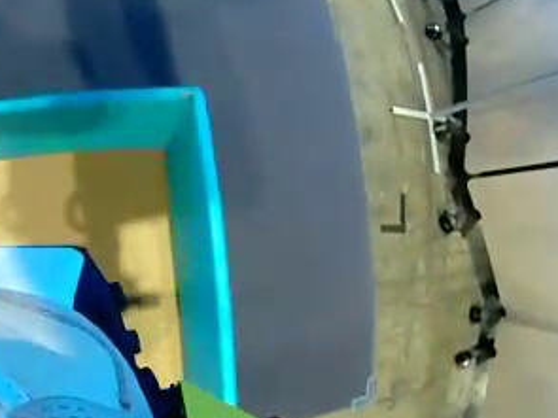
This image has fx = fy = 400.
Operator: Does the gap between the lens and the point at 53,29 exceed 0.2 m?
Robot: Yes
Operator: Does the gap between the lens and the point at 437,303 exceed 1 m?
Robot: Yes
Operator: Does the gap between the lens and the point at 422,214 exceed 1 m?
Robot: Yes
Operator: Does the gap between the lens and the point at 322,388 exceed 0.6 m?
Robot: No
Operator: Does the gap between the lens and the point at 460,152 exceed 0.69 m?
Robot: Yes
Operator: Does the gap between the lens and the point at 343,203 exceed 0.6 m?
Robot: No
